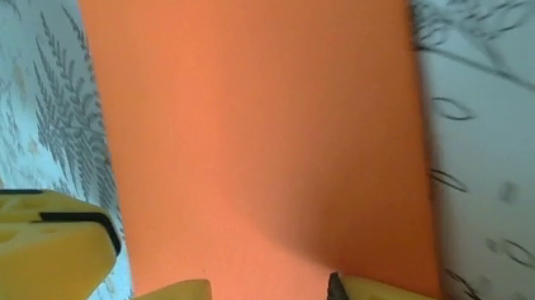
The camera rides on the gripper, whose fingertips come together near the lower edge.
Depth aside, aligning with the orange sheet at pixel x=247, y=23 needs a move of 0.005 meters to the left and 0.045 meters up.
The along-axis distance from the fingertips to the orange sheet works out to 0.030 meters.
